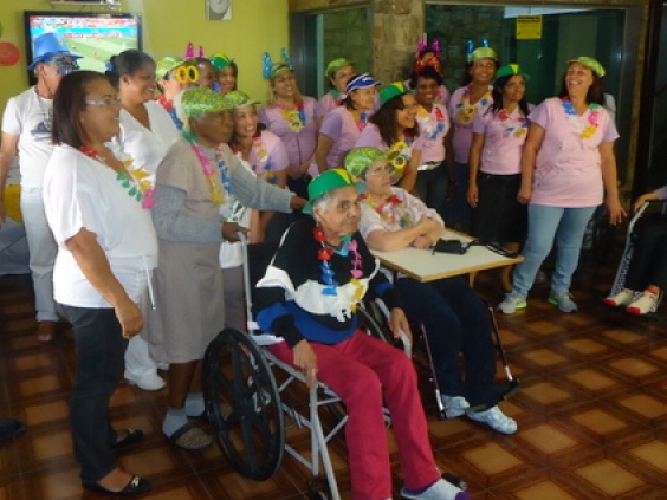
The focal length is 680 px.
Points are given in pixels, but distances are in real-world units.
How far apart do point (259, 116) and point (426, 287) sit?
7.13 ft

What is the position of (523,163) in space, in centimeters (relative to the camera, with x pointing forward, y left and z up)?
(409, -113, 52)

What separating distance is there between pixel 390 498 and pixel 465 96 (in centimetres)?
313

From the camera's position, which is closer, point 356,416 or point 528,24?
point 356,416

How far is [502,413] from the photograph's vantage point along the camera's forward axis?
9.67ft

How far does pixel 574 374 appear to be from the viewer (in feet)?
11.3

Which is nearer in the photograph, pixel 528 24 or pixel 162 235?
pixel 162 235

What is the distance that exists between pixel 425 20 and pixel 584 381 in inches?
128

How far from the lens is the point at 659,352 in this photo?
3.72m

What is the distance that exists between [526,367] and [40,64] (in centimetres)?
289

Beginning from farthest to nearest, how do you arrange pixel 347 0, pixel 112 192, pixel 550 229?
pixel 347 0, pixel 550 229, pixel 112 192

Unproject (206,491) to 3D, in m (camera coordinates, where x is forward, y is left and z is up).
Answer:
(2.51, 0.46, -0.88)

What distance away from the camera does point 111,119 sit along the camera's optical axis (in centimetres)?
204

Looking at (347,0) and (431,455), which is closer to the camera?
(431,455)

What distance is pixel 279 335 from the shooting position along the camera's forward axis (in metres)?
2.27

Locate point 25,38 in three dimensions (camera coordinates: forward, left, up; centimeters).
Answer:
(557, 261, 179)

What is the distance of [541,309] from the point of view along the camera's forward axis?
430 centimetres

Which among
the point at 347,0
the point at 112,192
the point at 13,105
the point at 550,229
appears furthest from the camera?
the point at 347,0

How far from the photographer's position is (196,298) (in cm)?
254

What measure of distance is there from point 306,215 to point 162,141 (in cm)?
70

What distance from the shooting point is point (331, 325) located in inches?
94.4

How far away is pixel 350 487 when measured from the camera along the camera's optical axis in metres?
2.52

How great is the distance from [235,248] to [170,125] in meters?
0.63
